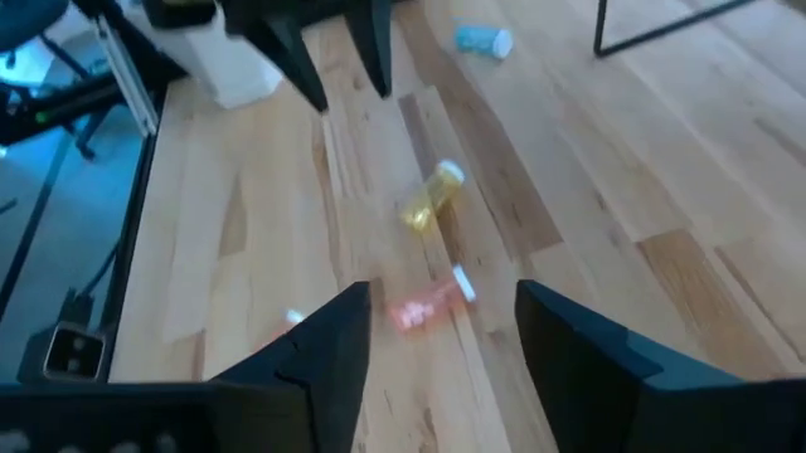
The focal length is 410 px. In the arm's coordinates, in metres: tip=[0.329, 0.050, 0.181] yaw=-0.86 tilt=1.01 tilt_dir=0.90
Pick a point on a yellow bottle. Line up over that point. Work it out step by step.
Yellow bottle: pixel (430, 199)
Going straight down, the gripper lands at: (511, 422)
Offset right in the image ~ -0.046 m
Offset up in the image ~ 0.182 m
Image right, in the arm's axes = (cos(yaw), sin(yaw)) = (cos(-0.86), sin(-0.86)) = (0.652, -0.758)
Image up, in the arm's axes = (-sin(yaw), cos(yaw)) = (0.758, 0.652)
Move = offset right * image right + offset up * image up = -0.046 * (0.652, -0.758) + 0.182 * (0.758, 0.652) = (0.108, 0.154) m
New position = tip + move = (0.329, 0.050) + (0.108, 0.154) = (0.437, 0.204) m
Distance to move = sqrt(0.108**2 + 0.154**2) = 0.188 m
Lined up already (within 0.02 m)? 0.188 >= 0.02, so no
